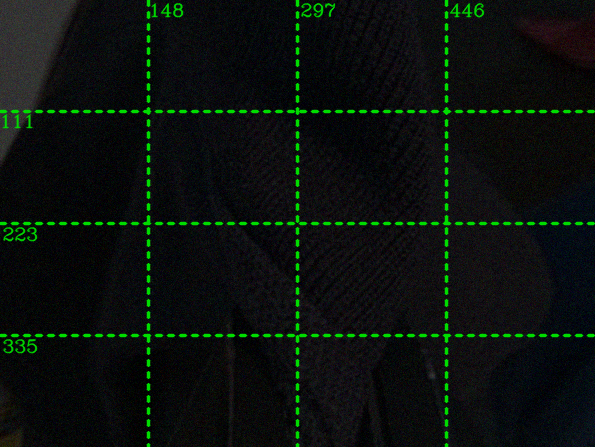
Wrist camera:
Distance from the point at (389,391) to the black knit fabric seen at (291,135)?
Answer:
It's about 0.027 m.
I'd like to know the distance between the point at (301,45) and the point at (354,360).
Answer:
It comes to 0.031 m.
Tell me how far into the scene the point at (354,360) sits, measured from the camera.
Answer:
It's about 0.077 m away.
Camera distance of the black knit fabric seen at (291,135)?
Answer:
It's roughly 0.080 m from the lens.
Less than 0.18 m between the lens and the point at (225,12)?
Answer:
Yes
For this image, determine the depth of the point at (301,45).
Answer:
0.078 m from the camera.
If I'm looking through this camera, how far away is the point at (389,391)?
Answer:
About 0.078 m from the camera.
